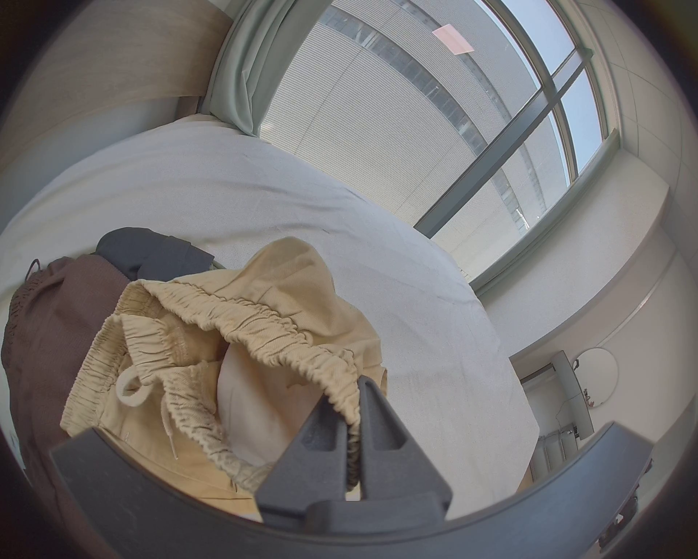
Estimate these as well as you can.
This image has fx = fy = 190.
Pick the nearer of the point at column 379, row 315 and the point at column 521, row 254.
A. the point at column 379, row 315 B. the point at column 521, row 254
A
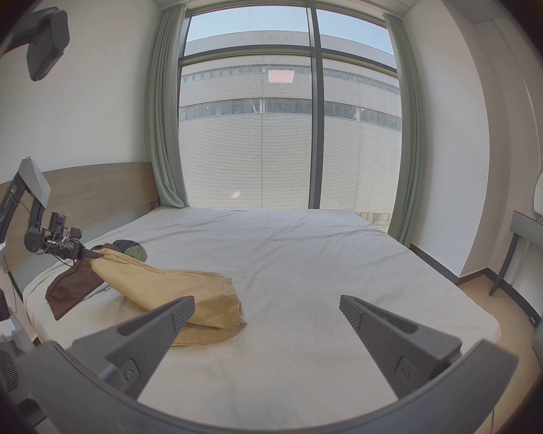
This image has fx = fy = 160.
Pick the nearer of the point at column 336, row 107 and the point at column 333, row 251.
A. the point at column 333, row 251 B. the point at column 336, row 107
A
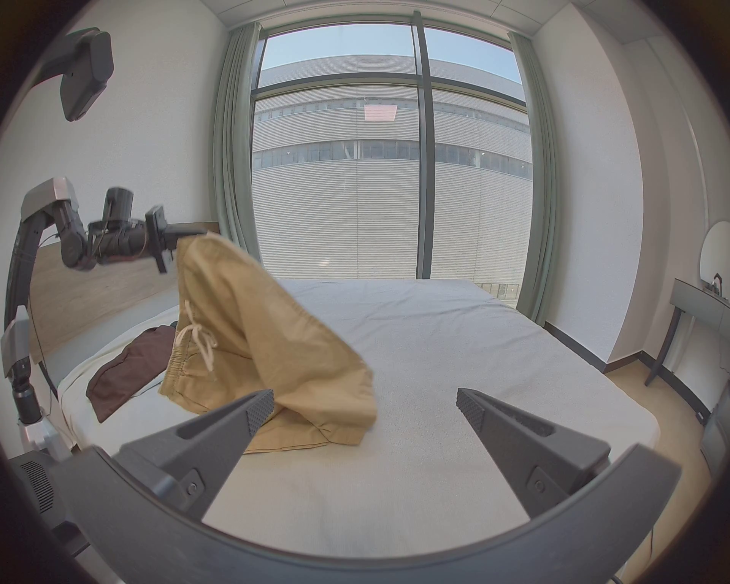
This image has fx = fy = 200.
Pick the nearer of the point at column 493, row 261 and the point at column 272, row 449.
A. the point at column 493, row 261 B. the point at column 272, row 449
B
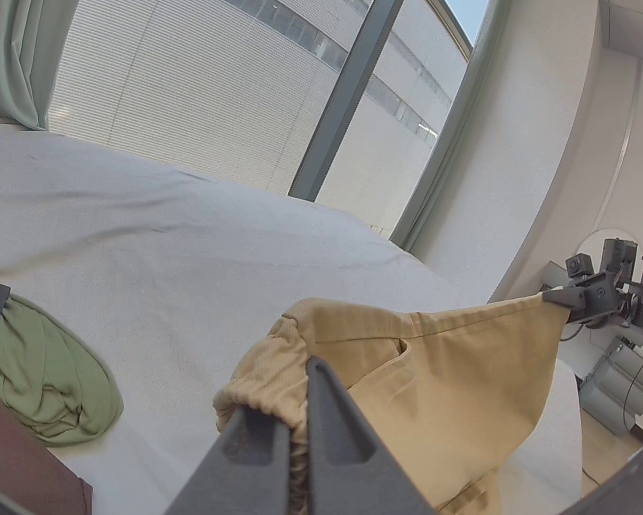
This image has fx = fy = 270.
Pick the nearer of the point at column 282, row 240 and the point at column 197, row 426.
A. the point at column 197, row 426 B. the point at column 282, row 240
A
